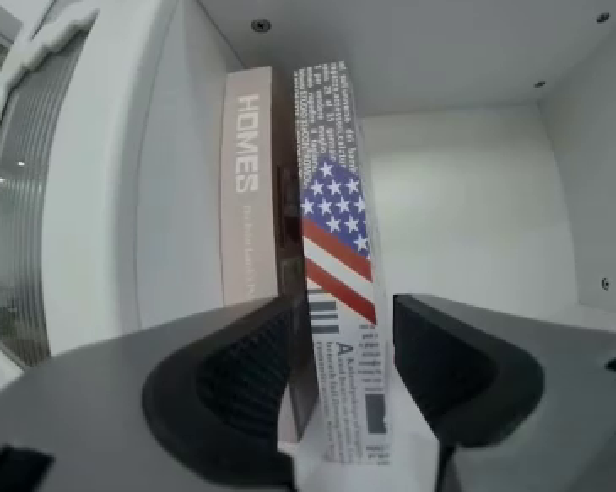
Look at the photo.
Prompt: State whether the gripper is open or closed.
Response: Open

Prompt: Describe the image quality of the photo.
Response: Slightly blurry and soft

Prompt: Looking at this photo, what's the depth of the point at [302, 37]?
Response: Approximately 156mm.

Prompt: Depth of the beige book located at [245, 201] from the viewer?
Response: Approximately 162mm.

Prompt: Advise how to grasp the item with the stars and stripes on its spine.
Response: Grip both sides of its spine gently

